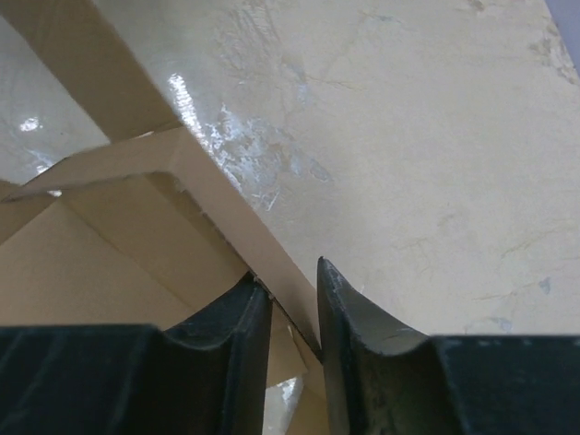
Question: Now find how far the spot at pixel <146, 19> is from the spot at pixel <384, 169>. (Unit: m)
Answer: 0.257 meters.

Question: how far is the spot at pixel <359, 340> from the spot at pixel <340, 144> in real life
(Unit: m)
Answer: 0.299 meters.

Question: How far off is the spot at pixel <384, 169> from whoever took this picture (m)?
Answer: 0.355 meters.

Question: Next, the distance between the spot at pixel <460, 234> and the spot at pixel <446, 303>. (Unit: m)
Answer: 0.072 meters.

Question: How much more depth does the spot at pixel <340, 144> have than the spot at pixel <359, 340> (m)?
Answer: 0.282 meters.

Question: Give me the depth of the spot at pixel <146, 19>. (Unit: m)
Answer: 0.323 meters.

